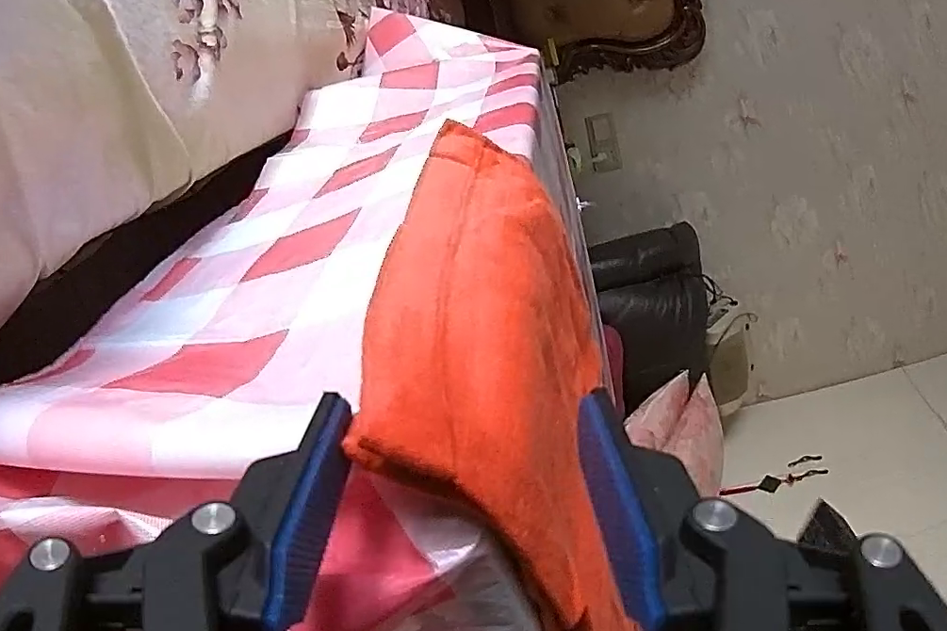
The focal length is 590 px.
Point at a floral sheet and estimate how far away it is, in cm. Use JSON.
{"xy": [2, 22], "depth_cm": 19.5}
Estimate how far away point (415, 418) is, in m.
0.12
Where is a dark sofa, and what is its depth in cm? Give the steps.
Location: (652, 285)
Opposite edges: (638, 234), (674, 376)
Apparent span = sqrt((674 - 638)^2 + (376 - 234)^2) = 146 px
Real span ≈ 41.5 cm
Distance from the camera = focal length * real span / apparent span = 590 * 41.5 / 146 = 167.7 cm
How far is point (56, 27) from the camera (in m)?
0.23
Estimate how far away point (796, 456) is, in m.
1.73
